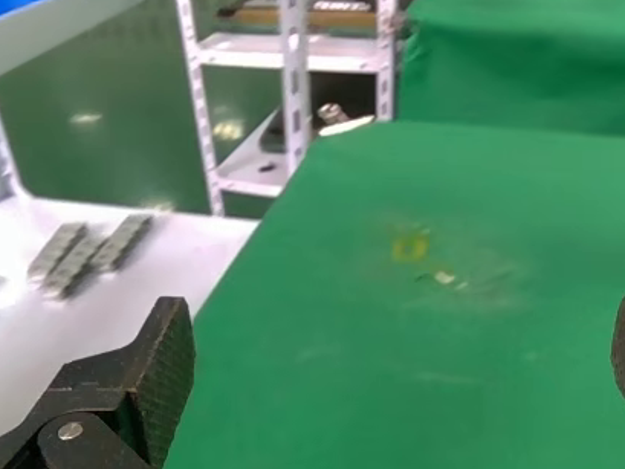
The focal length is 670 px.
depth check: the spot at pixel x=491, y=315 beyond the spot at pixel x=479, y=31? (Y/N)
N
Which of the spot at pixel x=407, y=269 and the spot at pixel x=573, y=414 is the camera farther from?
The spot at pixel x=407, y=269
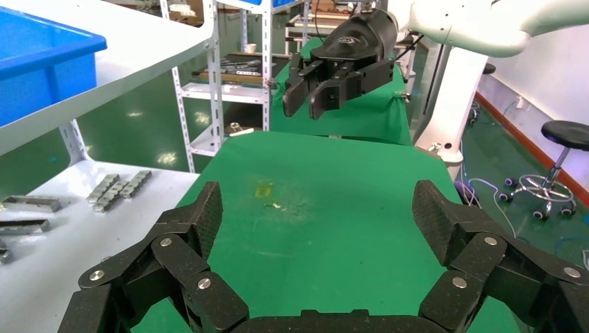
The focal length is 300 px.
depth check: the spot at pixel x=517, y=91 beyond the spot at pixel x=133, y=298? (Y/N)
Y
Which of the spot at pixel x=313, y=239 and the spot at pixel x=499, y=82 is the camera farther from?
The spot at pixel x=499, y=82
